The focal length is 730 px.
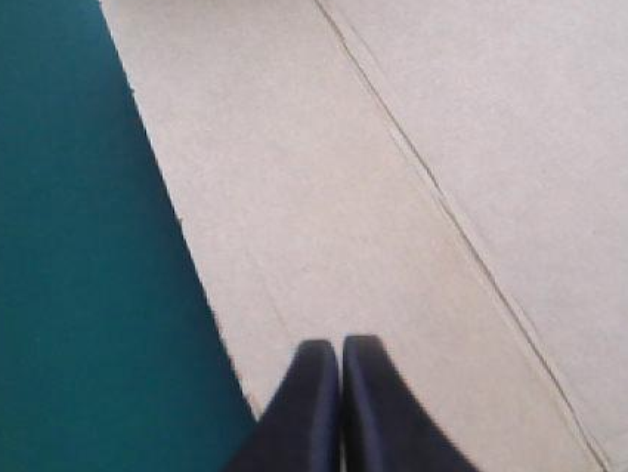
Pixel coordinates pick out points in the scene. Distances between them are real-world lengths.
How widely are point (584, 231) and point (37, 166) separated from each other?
23.6 centimetres

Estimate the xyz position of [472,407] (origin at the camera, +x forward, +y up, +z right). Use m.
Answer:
(0.243, -0.056, 0.052)

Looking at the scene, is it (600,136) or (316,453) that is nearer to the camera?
(316,453)

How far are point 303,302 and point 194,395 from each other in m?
0.052

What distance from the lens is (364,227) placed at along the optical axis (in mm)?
279

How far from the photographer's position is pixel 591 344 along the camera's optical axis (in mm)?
245

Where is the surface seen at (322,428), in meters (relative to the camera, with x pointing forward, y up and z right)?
(0.089, -0.023, 0.001)

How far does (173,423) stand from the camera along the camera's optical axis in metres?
0.266

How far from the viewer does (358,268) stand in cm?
27.1

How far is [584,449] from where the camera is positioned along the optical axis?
23.2cm

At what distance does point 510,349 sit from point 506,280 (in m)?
0.025

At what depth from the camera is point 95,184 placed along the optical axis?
323mm

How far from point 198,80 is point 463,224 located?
5.27 inches

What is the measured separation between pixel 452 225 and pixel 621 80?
9.1cm

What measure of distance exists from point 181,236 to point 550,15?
0.182 meters

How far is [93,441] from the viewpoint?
0.884ft

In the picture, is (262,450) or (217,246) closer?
(262,450)

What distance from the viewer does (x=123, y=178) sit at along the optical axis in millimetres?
322

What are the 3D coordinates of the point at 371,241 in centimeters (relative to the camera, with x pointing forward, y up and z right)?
(27.6, -0.2, 2.2)

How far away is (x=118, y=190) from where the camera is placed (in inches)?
12.57
